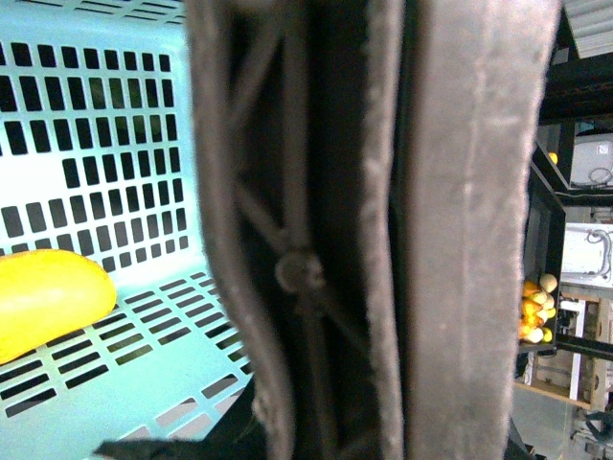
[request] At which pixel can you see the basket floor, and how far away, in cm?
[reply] (125, 356), 25 cm
